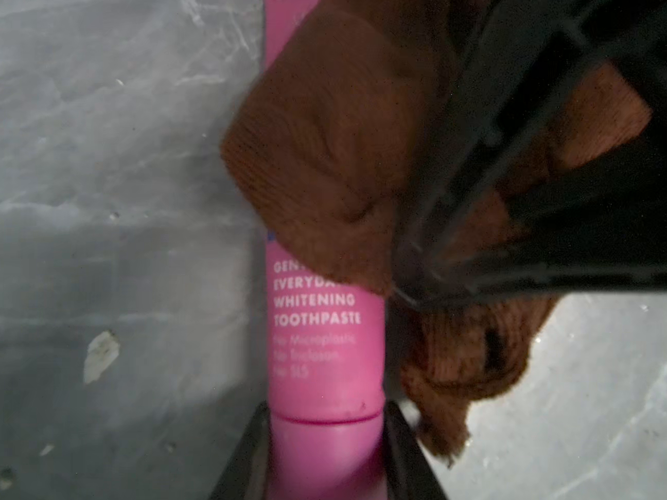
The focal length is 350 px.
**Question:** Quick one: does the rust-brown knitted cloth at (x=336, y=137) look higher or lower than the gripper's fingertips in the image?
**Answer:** Higher

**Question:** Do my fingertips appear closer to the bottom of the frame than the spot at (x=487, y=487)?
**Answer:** No

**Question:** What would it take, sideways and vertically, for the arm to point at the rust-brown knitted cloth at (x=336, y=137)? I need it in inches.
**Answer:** Left by 0.0in, up by 2.6in

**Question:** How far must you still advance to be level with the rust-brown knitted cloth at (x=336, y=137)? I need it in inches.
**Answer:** Around 0.9in

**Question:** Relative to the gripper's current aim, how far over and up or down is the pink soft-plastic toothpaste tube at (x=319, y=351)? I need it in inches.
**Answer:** Left by 0.2in, up by 1.0in

